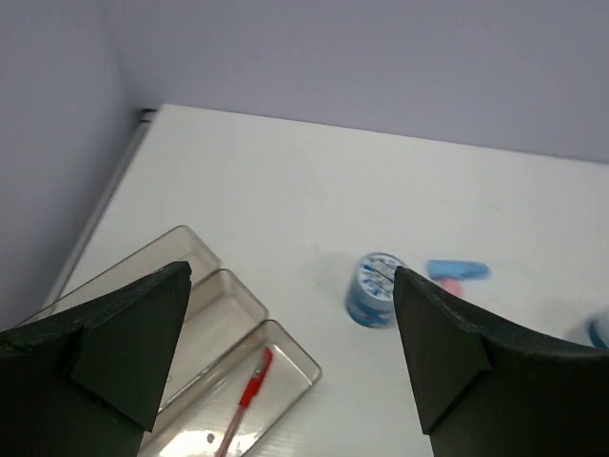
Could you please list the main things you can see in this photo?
Clear trays, a red pen, a blue cylindrical object, a small blue item, a partly hidden pink item, a white table, grey panels and black gripper fingers.
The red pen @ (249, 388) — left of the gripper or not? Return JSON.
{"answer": true}
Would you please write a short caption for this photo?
A black gripper reaches over a white table holding clear trays and a few small colourful items.
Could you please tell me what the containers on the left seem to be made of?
They seem to be made of clear plastic.
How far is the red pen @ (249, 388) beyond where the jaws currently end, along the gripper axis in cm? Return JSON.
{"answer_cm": 3.8}
